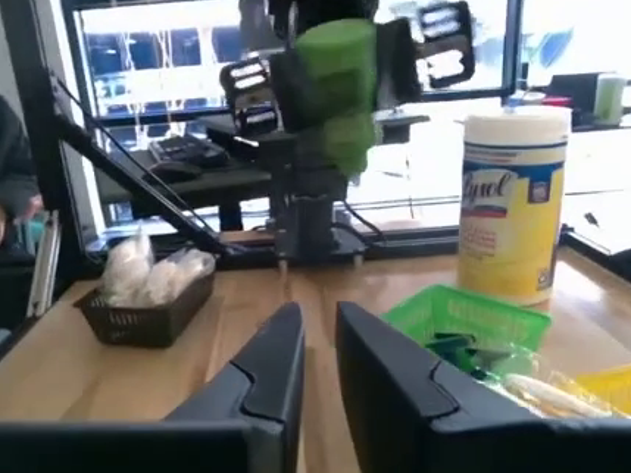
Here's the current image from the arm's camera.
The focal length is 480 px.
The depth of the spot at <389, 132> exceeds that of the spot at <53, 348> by 0.632 m.
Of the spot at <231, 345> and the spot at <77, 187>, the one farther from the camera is the spot at <77, 187>.
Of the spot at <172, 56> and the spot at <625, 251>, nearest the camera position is the spot at <625, 251>.
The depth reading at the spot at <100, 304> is 0.489 m.
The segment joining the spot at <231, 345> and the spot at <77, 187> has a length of 0.351 m.
